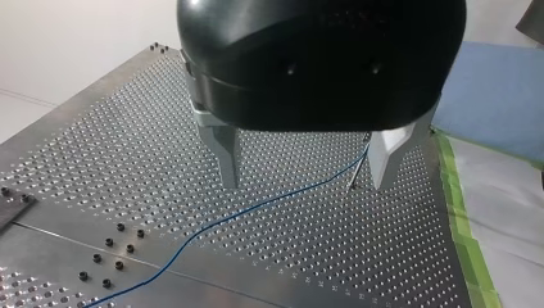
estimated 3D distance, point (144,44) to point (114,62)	179 millimeters
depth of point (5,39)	1741 millimeters
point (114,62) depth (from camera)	1702 millimeters
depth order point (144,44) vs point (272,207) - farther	point (144,44)
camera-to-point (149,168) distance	673 millimeters
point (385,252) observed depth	643 millimeters
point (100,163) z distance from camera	654 millimeters
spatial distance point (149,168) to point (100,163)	78 millimeters
